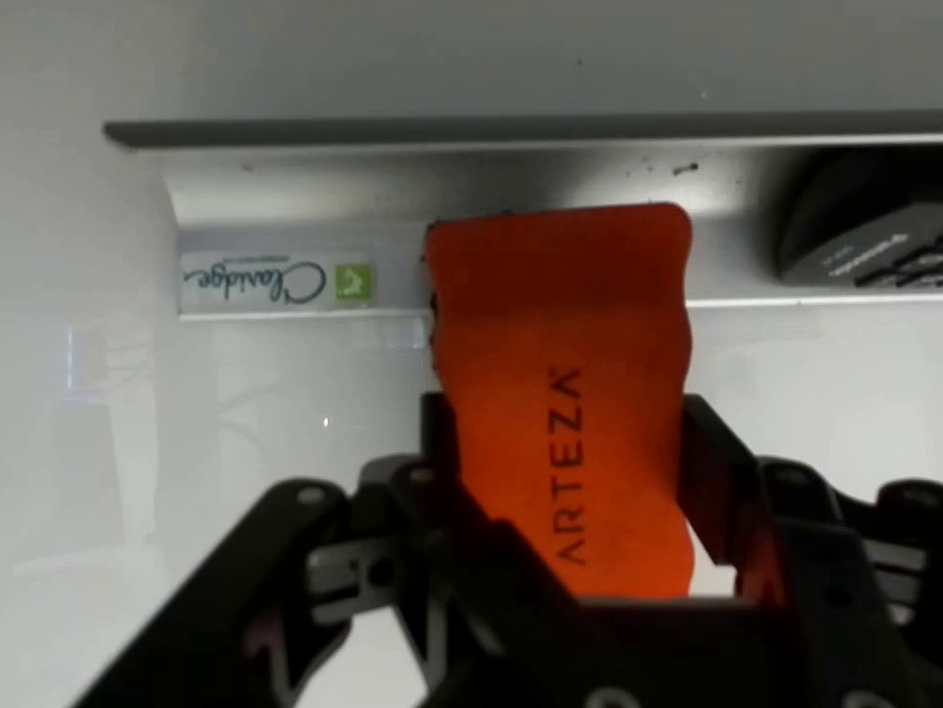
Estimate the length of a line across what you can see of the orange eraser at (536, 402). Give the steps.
True size ≈ 4.9 cm
Edge pixels: (448, 403), (680, 401)
Apparent size = √((680 - 448)² + (403 - 401)²) = 232 px
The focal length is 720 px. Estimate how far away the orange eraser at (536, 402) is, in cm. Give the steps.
Depth = focal length × true size / apparent size = 720 × 4.9 / 232 = 15.2 cm
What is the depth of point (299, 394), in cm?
20.9
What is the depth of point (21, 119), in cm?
19.3
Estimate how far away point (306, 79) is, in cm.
19.2
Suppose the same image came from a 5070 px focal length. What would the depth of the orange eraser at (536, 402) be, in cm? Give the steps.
Depth = focal length × true size / apparent size = 5070 × 4.9 / 232 = 107.1 cm
